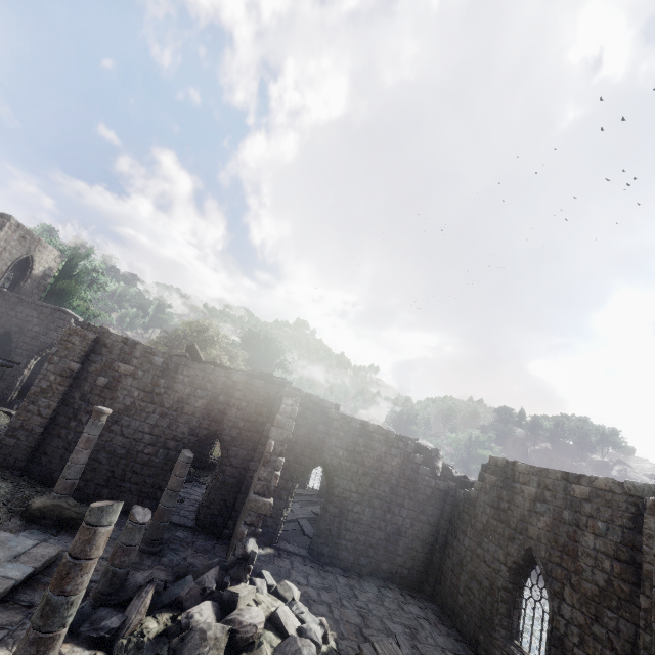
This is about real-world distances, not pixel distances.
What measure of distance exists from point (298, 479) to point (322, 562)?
12.4ft

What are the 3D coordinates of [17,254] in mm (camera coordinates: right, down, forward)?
(-21388, -5055, 22625)

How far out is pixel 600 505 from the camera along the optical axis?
9609 mm

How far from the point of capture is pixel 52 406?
14.1 m

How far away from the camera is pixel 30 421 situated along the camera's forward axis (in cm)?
1384

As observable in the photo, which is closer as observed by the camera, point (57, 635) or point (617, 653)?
point (57, 635)

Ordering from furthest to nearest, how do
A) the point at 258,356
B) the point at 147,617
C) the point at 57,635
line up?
the point at 258,356 → the point at 147,617 → the point at 57,635

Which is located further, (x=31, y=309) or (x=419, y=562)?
(x=31, y=309)

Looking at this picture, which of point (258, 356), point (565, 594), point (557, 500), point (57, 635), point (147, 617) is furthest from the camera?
point (258, 356)

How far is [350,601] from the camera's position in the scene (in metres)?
12.5

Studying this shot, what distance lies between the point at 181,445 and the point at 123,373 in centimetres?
431

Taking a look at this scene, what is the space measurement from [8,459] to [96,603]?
935cm

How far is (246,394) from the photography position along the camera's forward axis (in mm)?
15992

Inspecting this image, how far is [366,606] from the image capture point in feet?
41.0

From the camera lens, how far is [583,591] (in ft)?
30.4

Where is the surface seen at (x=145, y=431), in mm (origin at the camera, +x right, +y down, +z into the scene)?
(-8221, 4701, 14820)

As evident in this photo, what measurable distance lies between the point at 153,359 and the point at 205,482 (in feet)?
34.0

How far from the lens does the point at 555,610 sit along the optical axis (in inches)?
386

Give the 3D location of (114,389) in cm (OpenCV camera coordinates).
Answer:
(-974, 283, 1495)

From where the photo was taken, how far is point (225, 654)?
7285 millimetres

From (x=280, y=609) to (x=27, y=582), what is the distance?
6358 millimetres

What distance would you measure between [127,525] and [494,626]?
501 inches
